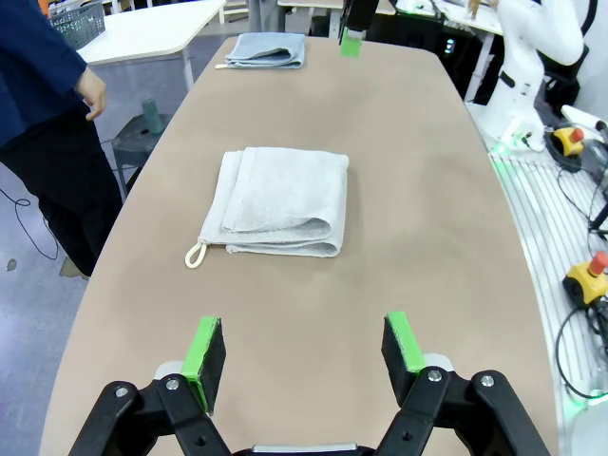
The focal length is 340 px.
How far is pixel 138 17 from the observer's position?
1.119 metres

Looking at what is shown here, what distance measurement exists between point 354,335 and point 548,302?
0.452 m

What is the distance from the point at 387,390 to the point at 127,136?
1.414m

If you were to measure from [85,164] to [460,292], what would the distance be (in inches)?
35.70

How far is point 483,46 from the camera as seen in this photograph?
5.397 ft

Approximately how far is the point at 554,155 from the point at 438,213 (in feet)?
2.170

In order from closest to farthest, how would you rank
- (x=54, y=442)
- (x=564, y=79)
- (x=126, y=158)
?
(x=54, y=442) < (x=126, y=158) < (x=564, y=79)

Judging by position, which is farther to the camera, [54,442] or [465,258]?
[465,258]

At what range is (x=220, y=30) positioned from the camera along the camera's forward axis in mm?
3166

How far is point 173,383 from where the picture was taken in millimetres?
94

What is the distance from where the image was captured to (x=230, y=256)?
42.5cm

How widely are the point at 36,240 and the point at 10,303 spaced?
387 mm

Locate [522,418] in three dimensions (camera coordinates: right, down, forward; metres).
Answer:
(0.061, 0.051, 0.072)

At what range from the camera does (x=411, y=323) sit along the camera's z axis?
1.225 feet

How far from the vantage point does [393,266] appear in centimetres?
42.0

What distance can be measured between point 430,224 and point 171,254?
13.91 inches

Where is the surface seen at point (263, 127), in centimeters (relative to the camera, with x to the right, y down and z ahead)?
(-6.8, -18.9, 58.6)

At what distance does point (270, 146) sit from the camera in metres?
0.555

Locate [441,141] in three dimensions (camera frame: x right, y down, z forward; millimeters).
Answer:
(255, -172, 582)

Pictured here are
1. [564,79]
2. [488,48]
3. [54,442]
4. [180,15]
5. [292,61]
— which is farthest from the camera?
[564,79]

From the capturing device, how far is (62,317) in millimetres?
1247

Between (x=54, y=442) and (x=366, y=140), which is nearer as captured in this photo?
(x=54, y=442)

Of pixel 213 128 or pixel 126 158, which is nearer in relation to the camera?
pixel 213 128
